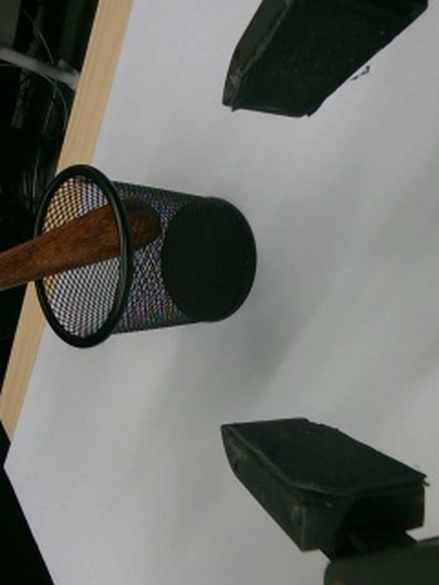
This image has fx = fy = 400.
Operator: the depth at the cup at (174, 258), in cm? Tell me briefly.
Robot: Depth: 19.9 cm.
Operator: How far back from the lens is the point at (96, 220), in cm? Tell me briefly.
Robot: Around 19.2 cm.
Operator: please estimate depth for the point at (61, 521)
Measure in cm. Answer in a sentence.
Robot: It's 43.2 cm away.
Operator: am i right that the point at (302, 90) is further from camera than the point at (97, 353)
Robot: no
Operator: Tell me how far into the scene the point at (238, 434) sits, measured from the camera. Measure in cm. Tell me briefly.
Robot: Estimated at 8.4 cm.
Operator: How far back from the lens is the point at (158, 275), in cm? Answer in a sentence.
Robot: It's roughly 19.0 cm from the lens.
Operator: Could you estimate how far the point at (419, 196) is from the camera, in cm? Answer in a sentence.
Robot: It's about 18.2 cm away.
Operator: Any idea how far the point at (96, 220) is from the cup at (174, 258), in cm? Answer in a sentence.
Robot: They're about 4.2 cm apart.
